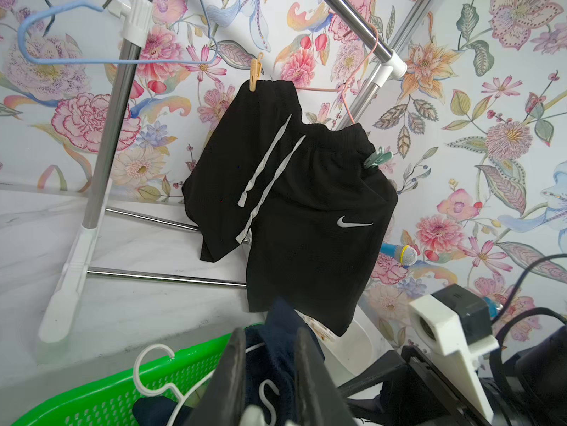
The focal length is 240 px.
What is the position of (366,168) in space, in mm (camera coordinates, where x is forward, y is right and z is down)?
(446, 152, -78)

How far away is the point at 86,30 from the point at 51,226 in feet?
1.126

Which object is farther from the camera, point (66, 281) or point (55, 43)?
point (55, 43)

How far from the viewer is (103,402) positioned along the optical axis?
0.242m

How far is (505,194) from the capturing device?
2.197ft

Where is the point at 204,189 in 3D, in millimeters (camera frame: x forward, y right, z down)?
(580, -197, -55)

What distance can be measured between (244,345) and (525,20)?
1027mm

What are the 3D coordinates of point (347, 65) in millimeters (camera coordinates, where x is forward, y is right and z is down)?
(815, 215, -470)

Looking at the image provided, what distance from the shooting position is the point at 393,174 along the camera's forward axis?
0.858m

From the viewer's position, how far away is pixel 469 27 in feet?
2.437

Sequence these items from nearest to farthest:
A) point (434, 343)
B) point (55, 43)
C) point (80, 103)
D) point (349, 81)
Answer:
point (434, 343)
point (55, 43)
point (80, 103)
point (349, 81)

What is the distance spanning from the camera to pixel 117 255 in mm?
463

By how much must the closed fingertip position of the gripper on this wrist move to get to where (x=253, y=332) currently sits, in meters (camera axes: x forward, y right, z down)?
(0.128, -0.024, 0.056)

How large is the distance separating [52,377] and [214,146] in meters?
0.455

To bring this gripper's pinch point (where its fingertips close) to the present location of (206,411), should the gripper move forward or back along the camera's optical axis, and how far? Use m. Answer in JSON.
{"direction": "back", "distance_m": 0.038}

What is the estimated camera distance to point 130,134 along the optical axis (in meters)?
0.552

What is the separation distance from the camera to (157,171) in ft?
2.121

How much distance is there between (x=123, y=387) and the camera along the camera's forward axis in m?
0.252

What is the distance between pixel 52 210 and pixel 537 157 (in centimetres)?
112.5

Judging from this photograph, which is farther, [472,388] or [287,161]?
[287,161]

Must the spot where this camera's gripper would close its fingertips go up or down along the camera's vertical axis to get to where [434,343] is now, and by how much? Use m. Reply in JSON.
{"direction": "down", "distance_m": 0.046}

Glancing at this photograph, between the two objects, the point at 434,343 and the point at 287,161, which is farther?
the point at 287,161

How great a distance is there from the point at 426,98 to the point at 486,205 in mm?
366

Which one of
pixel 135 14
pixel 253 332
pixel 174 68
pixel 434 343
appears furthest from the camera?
pixel 174 68

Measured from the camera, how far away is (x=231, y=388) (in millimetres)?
66

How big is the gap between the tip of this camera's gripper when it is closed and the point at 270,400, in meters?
0.128

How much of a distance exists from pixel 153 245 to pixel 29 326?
0.792ft
